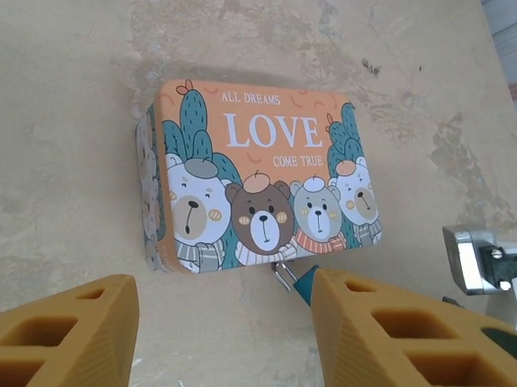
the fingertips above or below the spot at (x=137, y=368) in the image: Above
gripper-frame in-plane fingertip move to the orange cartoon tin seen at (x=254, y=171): Right 2.3 centimetres; down 5.9 centimetres
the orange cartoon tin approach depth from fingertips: 16.4 centimetres
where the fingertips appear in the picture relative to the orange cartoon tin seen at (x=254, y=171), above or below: Below
